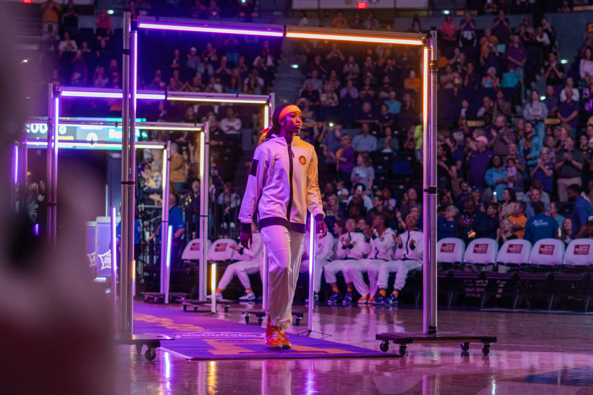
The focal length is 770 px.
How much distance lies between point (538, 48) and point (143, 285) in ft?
39.4

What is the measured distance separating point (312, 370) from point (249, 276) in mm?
9093

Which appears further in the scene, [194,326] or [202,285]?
[202,285]

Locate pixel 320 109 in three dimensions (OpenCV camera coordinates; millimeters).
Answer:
(580, -2170, 18828)

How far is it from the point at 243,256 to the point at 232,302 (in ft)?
10.2

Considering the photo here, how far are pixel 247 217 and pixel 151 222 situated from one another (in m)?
9.92

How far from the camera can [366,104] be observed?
59.9 ft

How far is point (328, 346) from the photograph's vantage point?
6.73 m

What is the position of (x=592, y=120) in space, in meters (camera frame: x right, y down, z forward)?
(6.09, -1.59, 15.74)

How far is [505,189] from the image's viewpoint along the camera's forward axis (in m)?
13.7

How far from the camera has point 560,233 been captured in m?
13.4

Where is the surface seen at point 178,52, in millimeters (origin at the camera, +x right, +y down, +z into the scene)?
(-3210, -3946, 20797)

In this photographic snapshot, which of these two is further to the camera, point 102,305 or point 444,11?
point 444,11

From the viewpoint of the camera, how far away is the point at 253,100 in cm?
980

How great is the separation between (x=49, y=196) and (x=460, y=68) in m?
13.1

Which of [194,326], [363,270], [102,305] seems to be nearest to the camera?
[102,305]

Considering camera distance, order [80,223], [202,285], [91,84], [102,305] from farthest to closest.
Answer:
[91,84]
[202,285]
[80,223]
[102,305]

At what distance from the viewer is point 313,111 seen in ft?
61.7

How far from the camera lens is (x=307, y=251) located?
44.5ft

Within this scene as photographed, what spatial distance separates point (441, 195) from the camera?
14.8 m

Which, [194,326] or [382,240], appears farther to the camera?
[382,240]

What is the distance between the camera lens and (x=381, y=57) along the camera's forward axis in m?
20.4

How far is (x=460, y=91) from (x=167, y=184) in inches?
346
